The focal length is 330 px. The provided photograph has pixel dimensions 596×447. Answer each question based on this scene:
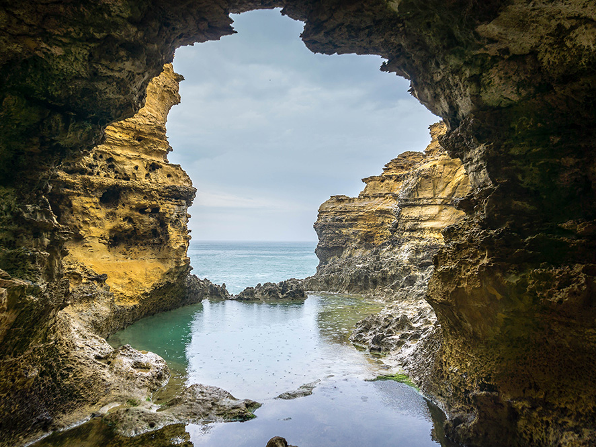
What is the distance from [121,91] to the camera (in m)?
4.33

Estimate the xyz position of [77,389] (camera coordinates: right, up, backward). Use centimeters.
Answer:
(-305, -229, -432)

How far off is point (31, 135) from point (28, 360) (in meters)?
2.78

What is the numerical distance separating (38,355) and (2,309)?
1172 millimetres

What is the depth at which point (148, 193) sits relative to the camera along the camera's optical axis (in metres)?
11.0

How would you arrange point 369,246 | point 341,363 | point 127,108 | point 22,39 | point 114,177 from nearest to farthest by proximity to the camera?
point 22,39 → point 127,108 → point 341,363 → point 114,177 → point 369,246

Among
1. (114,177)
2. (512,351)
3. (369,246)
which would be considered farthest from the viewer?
(369,246)

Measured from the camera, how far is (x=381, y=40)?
4.96m

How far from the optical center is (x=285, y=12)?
4.86m

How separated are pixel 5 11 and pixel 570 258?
6114 millimetres

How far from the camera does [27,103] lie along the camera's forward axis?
362 centimetres

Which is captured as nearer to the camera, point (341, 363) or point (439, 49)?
point (439, 49)

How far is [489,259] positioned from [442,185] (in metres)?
14.6

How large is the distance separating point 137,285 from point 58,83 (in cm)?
778

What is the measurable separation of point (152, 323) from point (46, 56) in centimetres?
844

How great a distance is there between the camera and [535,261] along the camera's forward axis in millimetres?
3743

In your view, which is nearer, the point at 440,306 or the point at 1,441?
the point at 1,441

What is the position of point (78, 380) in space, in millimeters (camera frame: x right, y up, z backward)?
(-3085, -2211, -4396)

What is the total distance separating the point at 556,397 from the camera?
142 inches

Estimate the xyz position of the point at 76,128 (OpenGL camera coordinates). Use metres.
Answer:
(-3.05, 1.31, -4.29)

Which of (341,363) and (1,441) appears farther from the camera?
(341,363)

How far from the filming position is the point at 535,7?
10.7 ft

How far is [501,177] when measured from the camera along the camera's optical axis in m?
4.00
